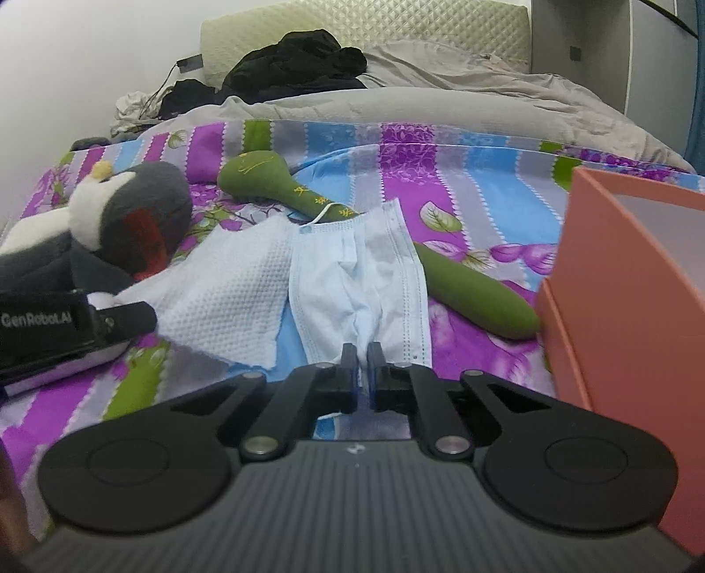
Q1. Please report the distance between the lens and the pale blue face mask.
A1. 178 mm

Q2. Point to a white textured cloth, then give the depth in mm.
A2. x=229, y=300, 179 mm

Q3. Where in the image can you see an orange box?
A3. x=626, y=287

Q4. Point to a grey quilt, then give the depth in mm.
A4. x=441, y=97, 478 mm

